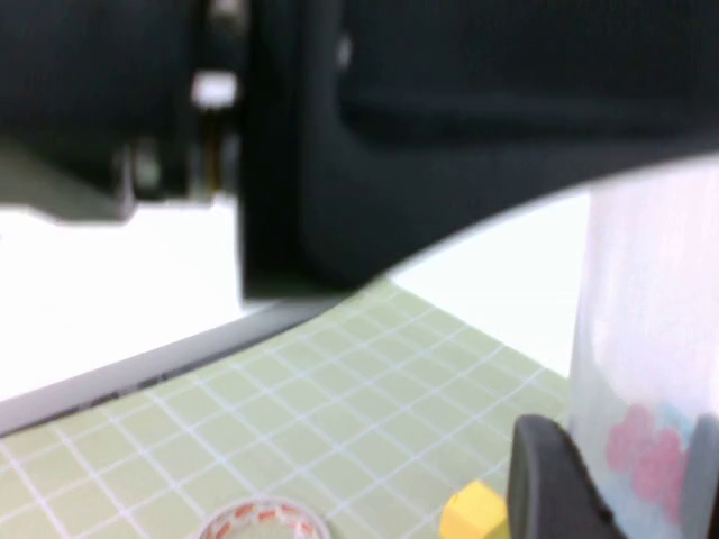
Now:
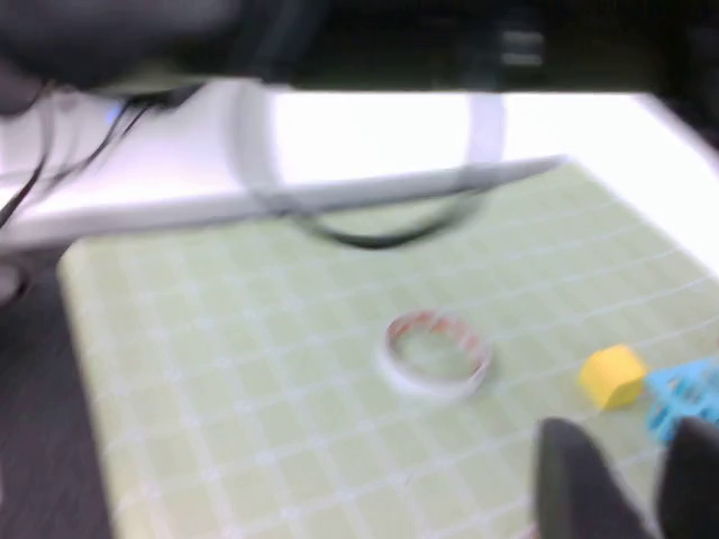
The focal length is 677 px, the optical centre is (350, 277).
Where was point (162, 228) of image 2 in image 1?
out of view
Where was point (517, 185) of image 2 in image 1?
[327, 315]
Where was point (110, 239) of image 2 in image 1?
out of view
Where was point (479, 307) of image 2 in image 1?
[308, 475]
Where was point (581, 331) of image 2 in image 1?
[431, 471]
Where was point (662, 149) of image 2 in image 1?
[461, 245]
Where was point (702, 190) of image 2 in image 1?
[511, 276]
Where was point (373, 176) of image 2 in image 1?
[159, 345]
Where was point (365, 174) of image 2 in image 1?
[149, 345]
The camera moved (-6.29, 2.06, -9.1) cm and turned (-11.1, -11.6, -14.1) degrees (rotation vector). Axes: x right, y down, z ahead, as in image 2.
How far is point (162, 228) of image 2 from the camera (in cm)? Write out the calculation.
Same point in image 1: out of view, so can't triangulate
Depth: about 63.1 cm
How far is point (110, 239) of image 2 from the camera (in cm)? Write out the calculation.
Same point in image 1: out of view, so can't triangulate
Depth: about 59.5 cm
